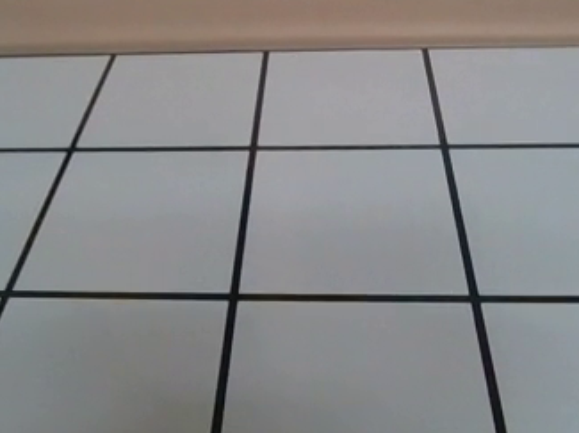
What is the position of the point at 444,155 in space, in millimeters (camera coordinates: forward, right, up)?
(361, 79, 31)

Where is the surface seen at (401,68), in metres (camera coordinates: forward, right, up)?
(0.422, 0.068, 0.090)

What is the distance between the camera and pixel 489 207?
0.332 metres

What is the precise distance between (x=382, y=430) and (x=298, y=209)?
118mm

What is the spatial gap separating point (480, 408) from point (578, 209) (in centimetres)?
12.0

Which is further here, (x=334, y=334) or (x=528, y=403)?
(x=334, y=334)

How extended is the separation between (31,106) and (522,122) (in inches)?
11.09

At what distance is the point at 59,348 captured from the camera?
0.285 meters

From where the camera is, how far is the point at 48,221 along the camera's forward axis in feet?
1.112

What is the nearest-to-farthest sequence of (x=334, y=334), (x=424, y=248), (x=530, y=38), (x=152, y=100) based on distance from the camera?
(x=334, y=334) < (x=424, y=248) < (x=152, y=100) < (x=530, y=38)

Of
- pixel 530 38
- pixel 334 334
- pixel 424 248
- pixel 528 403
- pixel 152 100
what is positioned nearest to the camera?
pixel 528 403

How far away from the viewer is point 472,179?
0.346m

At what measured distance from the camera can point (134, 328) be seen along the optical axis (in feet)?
0.953

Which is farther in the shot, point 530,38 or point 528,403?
point 530,38

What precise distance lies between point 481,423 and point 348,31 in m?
0.292

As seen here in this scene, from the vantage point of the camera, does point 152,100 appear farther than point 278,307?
Yes

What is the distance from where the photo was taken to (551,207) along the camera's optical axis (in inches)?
13.01

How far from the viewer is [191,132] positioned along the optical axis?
385 mm

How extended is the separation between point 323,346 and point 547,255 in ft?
0.354

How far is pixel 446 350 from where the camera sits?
27.6 cm

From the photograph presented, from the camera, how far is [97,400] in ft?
0.877

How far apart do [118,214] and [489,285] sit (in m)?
0.173

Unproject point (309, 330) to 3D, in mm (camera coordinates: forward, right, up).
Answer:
(286, 8, -45)
